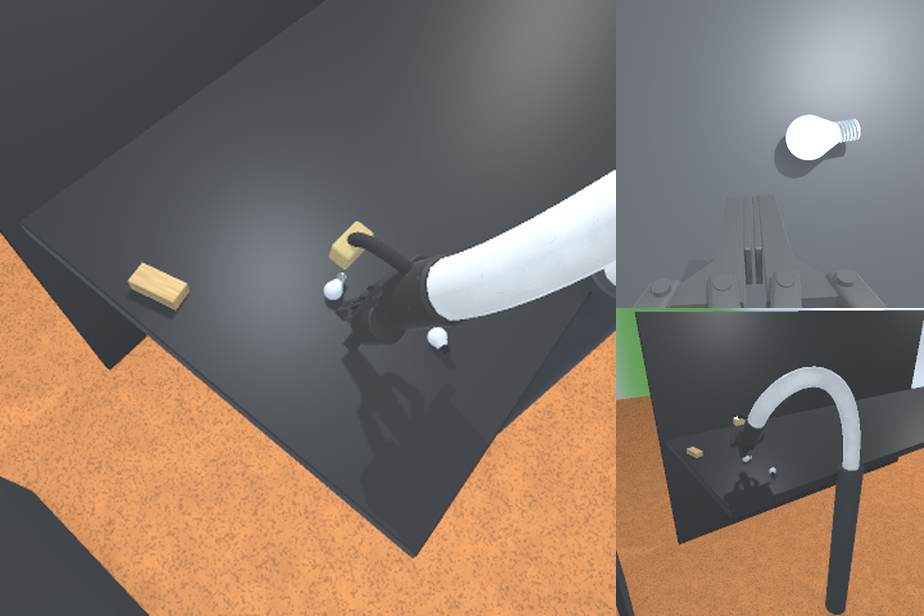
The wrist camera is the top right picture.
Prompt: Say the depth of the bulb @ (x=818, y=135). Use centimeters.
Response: 14.6 cm.

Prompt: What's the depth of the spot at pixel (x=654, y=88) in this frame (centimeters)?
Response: 16.9 cm.

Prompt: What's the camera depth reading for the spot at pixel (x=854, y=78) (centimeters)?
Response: 17.9 cm.

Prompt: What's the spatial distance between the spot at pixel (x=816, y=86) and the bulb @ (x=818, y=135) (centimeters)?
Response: 4.3 cm.

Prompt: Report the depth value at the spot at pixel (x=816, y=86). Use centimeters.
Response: 17.6 cm.

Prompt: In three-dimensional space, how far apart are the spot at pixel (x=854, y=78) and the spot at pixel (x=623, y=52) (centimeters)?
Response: 13.9 cm.

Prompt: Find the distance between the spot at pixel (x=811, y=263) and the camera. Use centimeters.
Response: 15.9 cm.

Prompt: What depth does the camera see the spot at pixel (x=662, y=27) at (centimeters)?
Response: 17.5 cm.

